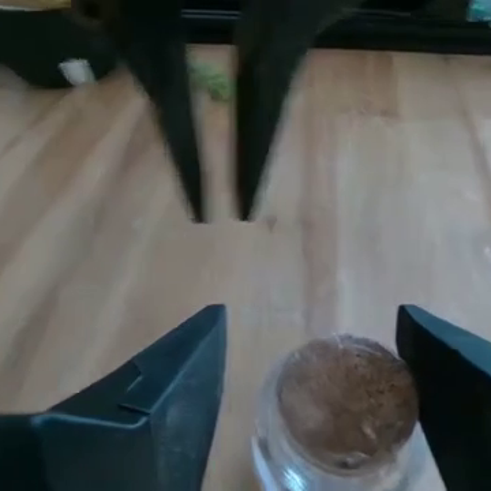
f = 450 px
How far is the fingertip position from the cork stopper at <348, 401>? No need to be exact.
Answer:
2 cm
